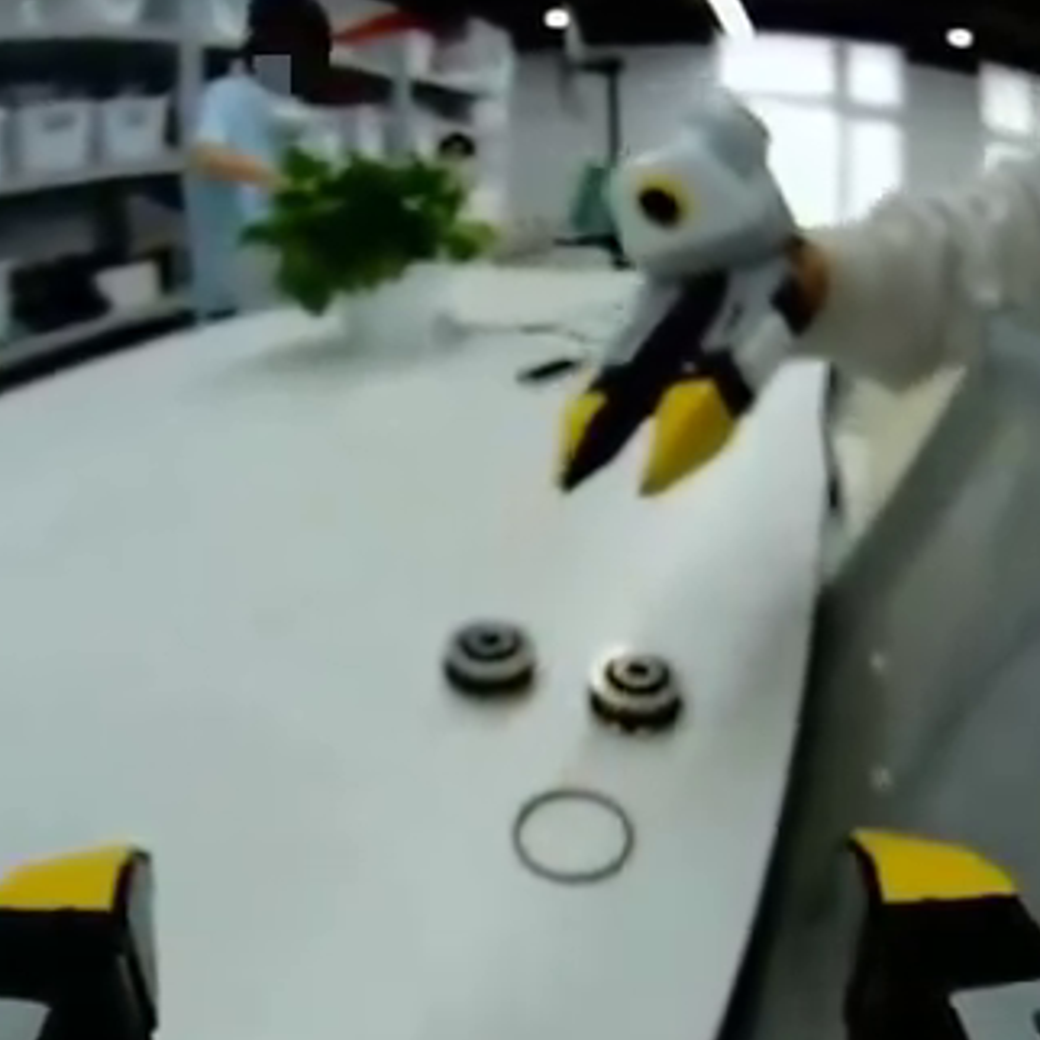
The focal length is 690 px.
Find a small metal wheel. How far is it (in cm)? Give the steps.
Location: (486, 663)
Edges: (444, 658), (534, 658)
Apparent span = 534 − 444 = 90 px
True span ≈ 4.0 cm
Distance from the camera = focal length × true span / apparent span = 690 × 4.0 / 90 = 30.7 cm
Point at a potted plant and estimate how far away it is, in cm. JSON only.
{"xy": [356, 227], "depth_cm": 82.8}
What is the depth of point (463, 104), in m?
3.873
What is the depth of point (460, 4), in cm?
373.8
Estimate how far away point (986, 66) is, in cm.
300.4
